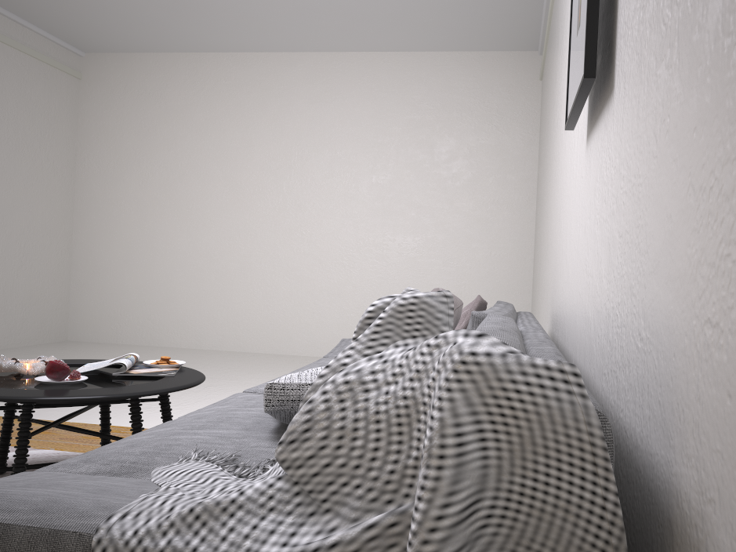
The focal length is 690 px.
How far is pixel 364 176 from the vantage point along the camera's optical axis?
7271mm

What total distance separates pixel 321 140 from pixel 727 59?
6.81m

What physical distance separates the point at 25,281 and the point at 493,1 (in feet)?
17.3

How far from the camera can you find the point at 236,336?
7.53 metres

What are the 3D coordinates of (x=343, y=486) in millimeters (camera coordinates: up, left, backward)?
(-282, 32, -932)

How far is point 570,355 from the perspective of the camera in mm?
2385

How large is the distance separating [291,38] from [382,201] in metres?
1.86

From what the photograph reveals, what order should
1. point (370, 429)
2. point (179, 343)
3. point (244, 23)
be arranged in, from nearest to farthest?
1. point (370, 429)
2. point (244, 23)
3. point (179, 343)

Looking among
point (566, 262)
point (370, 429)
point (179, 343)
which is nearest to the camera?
point (370, 429)

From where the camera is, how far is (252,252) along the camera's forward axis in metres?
7.51

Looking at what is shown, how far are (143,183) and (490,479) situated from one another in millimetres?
7509

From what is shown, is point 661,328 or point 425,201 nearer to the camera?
point 661,328

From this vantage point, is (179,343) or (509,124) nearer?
(509,124)

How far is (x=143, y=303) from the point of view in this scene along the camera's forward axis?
7757 mm

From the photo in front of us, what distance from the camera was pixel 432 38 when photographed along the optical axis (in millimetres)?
6764

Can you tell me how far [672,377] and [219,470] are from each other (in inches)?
33.9

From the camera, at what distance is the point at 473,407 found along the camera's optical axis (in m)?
0.84

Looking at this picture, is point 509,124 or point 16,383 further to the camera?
point 509,124

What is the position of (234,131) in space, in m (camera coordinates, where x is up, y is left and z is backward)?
(1.56, 1.43, -7.57)

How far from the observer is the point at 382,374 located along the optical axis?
99cm

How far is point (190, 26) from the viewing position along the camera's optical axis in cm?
685

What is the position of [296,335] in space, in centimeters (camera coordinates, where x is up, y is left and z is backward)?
(-63, 75, -740)

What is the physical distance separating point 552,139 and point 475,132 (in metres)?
2.78
